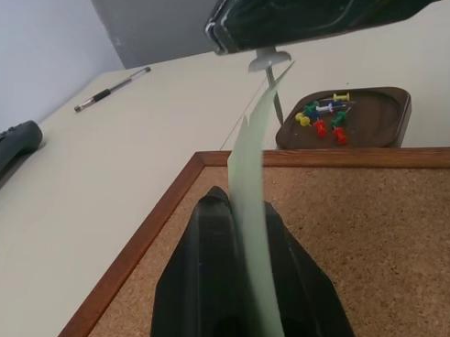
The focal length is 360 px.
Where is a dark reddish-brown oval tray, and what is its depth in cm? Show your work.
Position in the image: (377, 120)
Edge pixels: (286, 119), (409, 116)
Size in pixels = sqrt((409 - 286)**2 + (119 - 116)**2) = 123 px
True size ~ 9.2 cm
Depth = focal length * true size / size in pixels = 360 * 9.2 / 123 = 26.9 cm
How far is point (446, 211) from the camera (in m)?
0.178
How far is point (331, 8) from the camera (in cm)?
6.3
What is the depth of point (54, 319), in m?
0.229
